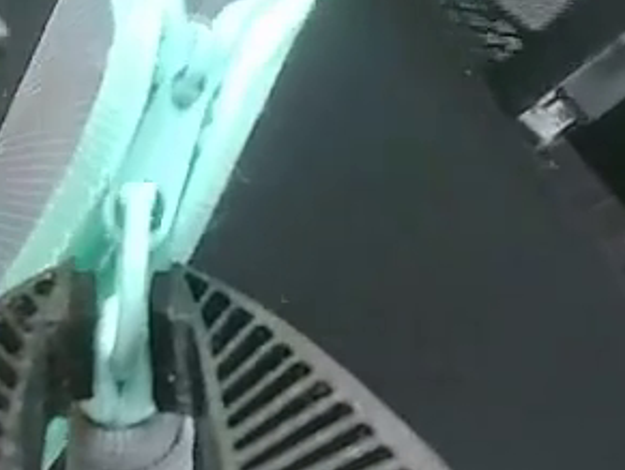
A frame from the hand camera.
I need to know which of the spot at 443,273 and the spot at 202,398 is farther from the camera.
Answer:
Probably the spot at 443,273.
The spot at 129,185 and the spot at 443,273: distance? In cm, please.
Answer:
Close to 30 centimeters.
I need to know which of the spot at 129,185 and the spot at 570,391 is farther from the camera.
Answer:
The spot at 570,391 is further away.
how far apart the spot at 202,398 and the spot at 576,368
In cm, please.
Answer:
Estimated: 35 centimeters.
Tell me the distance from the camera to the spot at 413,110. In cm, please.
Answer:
It's roughly 45 centimeters from the lens.
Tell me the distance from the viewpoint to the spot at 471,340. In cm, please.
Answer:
Approximately 41 centimeters.
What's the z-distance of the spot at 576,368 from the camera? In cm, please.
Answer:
Depth: 43 centimeters.
